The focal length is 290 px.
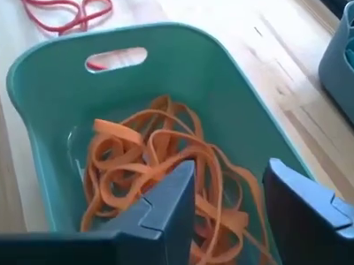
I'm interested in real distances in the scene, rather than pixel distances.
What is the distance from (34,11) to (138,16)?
80 mm

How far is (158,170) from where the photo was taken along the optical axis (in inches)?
5.84

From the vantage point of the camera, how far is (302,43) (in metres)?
0.258

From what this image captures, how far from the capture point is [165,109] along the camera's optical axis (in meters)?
0.181

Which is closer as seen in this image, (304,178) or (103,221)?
(304,178)

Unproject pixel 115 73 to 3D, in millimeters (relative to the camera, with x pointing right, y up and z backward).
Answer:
(-34, 33, -166)

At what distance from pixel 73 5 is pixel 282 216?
0.234 metres

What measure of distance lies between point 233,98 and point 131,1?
15.8 cm

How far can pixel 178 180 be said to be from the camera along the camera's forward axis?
85 millimetres

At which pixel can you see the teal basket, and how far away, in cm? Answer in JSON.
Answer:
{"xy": [51, 79], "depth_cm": 14.7}

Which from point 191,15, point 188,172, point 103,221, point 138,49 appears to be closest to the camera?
point 188,172

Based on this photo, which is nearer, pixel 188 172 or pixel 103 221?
pixel 188 172

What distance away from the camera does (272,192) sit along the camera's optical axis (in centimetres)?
9.0

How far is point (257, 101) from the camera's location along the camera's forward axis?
136 mm

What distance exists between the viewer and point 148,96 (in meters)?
0.186

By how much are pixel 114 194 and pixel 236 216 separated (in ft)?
0.214

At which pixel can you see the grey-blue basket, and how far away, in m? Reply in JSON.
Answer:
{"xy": [340, 51], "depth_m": 0.196}

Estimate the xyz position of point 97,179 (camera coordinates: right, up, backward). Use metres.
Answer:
(-0.041, -0.025, -0.156)

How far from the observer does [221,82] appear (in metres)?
0.160
